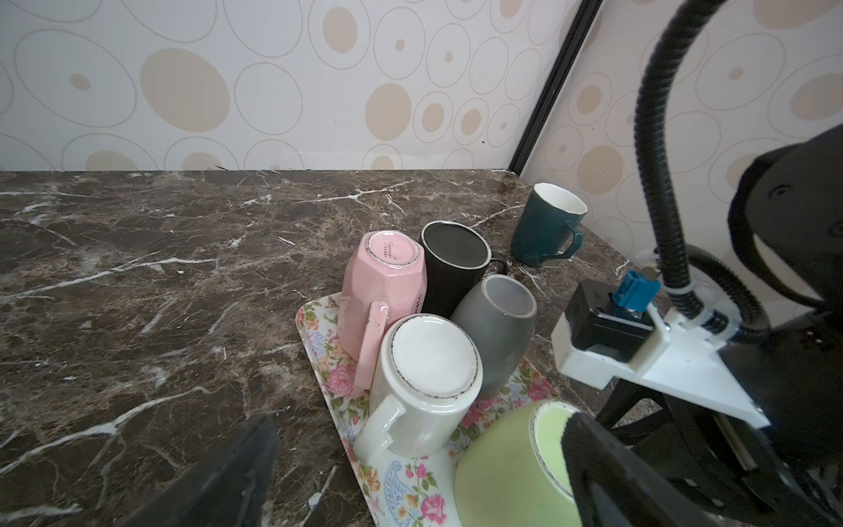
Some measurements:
1. Pulling the dark teal mug at [554, 209] to centre it in the picture: is the trailing edge its left or right side?
right
2. If the dark teal mug at [554, 209] were slid straight toward the pink mug at [384, 282], would it move left or right across the image?
left
